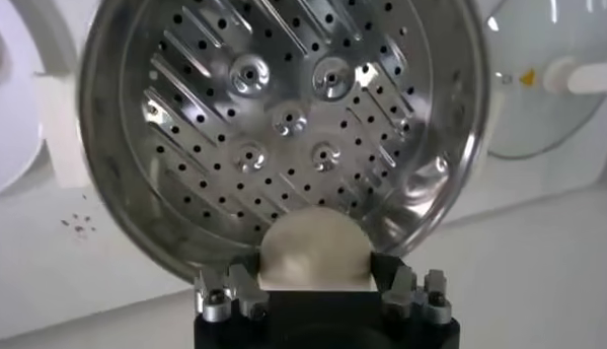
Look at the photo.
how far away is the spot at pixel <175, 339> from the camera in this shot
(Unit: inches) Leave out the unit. 18.4
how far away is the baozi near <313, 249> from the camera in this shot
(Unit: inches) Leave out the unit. 9.0
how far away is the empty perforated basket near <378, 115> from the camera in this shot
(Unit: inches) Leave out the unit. 12.7
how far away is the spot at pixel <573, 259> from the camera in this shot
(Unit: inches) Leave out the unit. 19.6
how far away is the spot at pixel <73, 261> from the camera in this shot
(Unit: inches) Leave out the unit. 18.5
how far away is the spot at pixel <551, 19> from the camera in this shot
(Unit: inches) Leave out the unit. 19.1
